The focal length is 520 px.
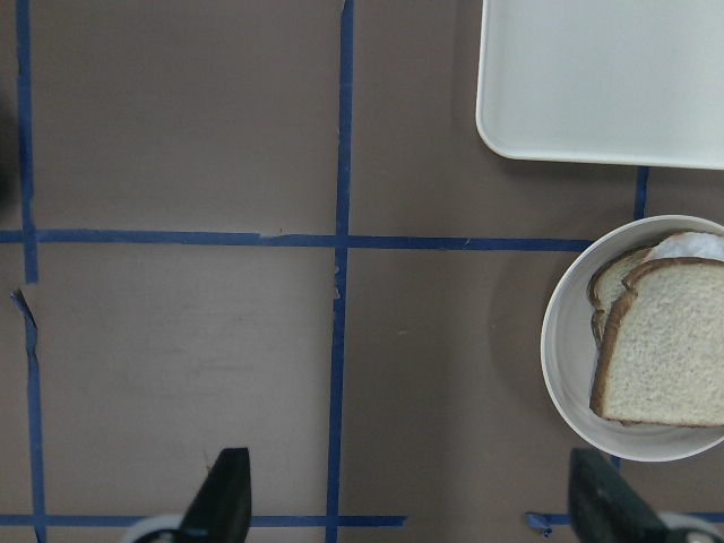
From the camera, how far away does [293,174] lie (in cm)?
40.9

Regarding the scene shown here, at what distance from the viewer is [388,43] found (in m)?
0.402

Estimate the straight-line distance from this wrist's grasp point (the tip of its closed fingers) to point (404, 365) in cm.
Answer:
27.1

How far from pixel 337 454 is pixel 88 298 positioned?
23.5 cm

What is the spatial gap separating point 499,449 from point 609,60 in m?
0.326

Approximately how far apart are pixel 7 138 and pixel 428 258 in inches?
13.20

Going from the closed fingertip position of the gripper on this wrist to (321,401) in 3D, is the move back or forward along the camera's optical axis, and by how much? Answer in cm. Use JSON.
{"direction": "forward", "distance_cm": 27.0}

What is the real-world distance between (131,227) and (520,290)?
0.313 m

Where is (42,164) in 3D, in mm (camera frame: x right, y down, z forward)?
(-246, -83, 400)

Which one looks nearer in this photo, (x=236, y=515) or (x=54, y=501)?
(x=236, y=515)

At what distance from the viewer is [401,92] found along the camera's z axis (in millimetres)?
406

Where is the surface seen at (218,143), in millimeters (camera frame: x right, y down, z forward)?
(-113, -101, 404)

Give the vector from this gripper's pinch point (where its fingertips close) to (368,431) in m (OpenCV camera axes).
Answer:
(-0.010, 0.073, 0.274)

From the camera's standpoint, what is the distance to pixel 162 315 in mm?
416

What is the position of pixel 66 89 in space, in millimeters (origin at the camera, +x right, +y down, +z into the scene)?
(-226, -139, 395)

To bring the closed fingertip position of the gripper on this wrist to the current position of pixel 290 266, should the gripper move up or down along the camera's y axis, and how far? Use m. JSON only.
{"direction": "up", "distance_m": 0.063}

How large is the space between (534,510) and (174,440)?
30.9 centimetres

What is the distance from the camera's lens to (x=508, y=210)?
42.0 centimetres

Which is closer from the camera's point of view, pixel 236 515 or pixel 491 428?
pixel 236 515

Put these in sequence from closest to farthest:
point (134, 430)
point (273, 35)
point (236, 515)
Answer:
point (236, 515)
point (273, 35)
point (134, 430)

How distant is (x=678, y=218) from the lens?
0.400 meters

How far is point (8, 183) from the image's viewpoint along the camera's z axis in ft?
1.311

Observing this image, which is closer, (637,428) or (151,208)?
(151,208)

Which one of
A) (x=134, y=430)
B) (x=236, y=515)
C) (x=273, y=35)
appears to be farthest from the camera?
(x=134, y=430)

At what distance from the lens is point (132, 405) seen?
423 millimetres

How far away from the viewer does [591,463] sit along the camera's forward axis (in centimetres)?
13.5

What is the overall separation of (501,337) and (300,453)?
0.192 metres
